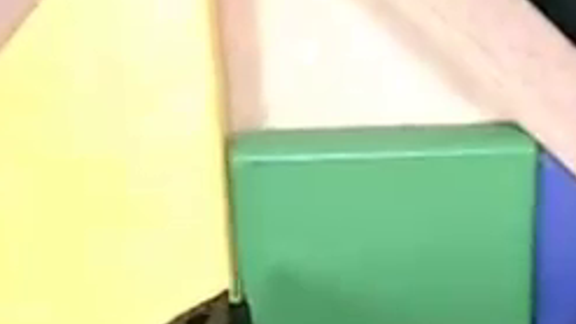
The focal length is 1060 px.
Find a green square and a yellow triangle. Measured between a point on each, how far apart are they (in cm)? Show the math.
Green square: pixel (385, 262), depth ≈ 13.0 cm
Yellow triangle: pixel (40, 208), depth ≈ 12.9 cm
Offset in the image plane ≈ 4.3 cm
Depth offset = 13.0 − 12.9 = 0.1 cm
Distance = √(offset in the image plane² + depth offset²) = √(4.3² + 0.1²) = 4.3 cm
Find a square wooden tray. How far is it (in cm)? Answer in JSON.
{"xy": [528, 59], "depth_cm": 12.4}
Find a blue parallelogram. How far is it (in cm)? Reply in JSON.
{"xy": [563, 257], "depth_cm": 13.3}
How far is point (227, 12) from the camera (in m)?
0.126
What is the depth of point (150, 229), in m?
0.130
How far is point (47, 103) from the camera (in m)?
0.125
